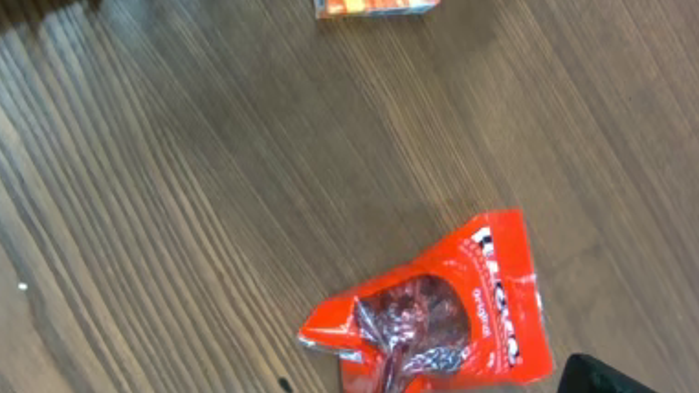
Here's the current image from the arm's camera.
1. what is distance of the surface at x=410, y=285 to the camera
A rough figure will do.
36 centimetres
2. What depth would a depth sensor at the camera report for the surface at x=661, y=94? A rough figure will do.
46 centimetres
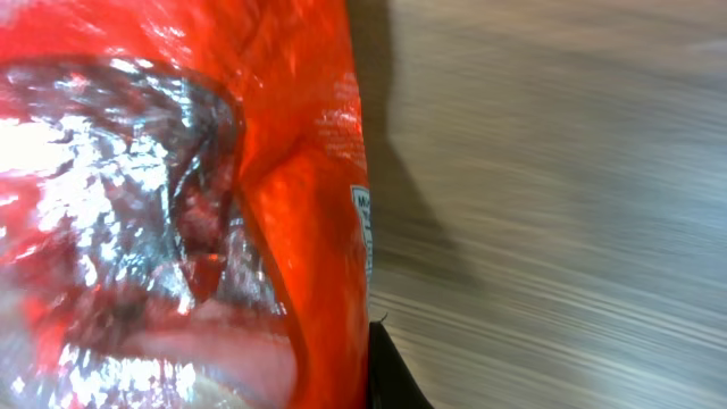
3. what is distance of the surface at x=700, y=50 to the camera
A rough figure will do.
8 centimetres
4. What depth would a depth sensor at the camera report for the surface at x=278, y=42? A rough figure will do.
9 centimetres
